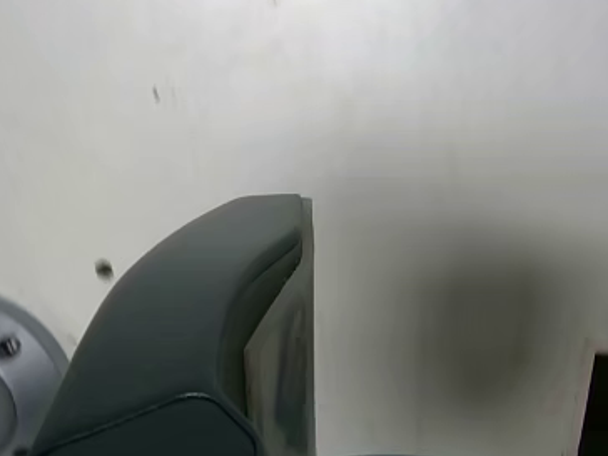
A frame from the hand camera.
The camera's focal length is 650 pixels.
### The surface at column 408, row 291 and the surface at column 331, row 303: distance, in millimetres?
36 mm

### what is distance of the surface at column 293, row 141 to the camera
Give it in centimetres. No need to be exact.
28 cm

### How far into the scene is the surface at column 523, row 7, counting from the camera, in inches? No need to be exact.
10 in

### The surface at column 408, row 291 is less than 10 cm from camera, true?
No

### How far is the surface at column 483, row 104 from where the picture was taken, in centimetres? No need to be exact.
27 cm

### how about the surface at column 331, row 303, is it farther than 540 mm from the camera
No

